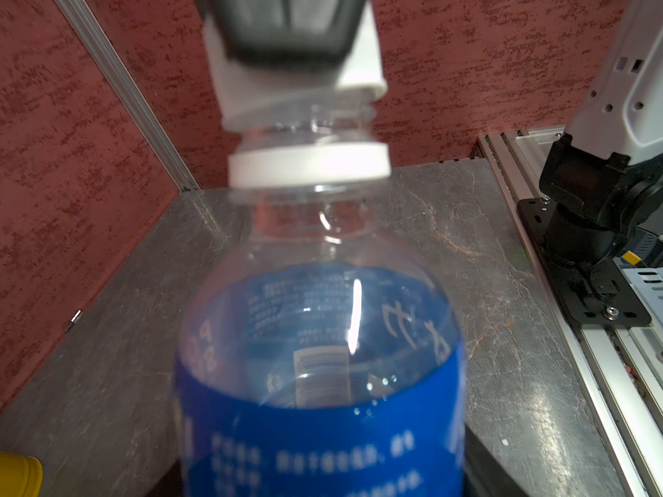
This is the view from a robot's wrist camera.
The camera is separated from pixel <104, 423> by 35 centimetres.
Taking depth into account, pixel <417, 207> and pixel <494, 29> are 30 centimetres apart.
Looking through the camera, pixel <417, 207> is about 49 centimetres away.
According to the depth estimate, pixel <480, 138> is 58 centimetres from the camera.
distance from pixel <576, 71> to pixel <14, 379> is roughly 104 centimetres
